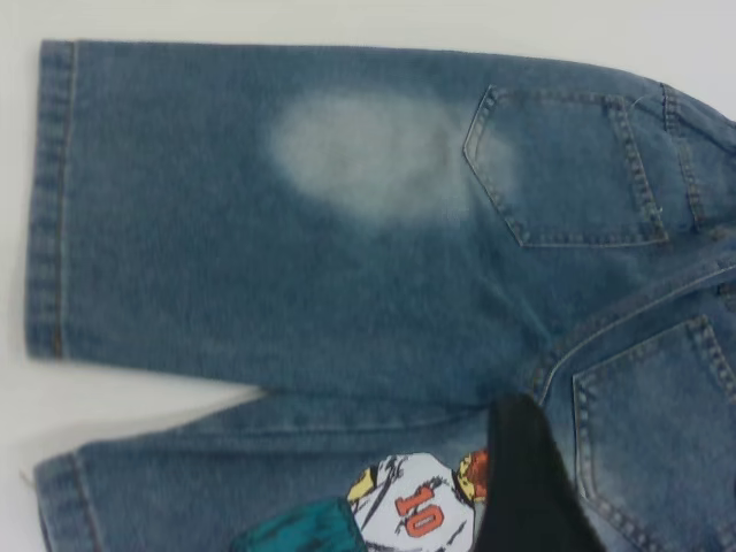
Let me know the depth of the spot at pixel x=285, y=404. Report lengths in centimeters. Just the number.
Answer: 20.0
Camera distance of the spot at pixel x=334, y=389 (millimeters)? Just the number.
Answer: 204
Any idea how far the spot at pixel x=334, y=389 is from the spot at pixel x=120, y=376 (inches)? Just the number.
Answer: 2.3
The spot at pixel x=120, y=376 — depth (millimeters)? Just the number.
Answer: 191
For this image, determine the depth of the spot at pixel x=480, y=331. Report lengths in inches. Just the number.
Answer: 8.7
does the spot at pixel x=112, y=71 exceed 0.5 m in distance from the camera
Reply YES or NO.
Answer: NO
